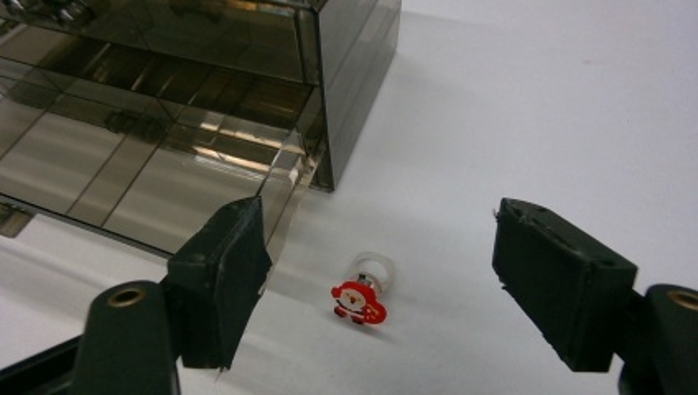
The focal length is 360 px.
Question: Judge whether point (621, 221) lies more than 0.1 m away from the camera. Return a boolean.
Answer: true

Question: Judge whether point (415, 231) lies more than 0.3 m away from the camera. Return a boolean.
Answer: false

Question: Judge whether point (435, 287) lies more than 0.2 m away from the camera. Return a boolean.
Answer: false

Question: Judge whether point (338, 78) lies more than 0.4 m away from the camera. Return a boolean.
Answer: false

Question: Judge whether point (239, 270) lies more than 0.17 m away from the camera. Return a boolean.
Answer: false

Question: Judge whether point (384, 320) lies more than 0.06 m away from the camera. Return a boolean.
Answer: true

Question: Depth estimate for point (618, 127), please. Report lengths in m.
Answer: about 0.220 m

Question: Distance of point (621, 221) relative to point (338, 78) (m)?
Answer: about 0.164 m

